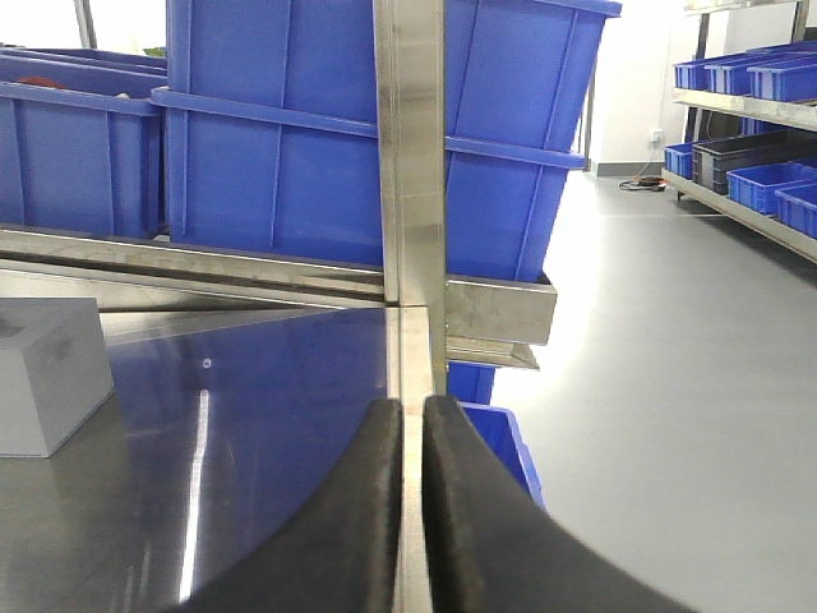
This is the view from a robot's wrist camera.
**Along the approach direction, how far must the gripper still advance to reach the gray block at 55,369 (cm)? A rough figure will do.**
28 centimetres

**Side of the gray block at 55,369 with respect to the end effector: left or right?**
left

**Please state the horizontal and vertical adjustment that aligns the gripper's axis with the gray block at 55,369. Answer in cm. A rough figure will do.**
left: 24 centimetres, then down: 14 centimetres

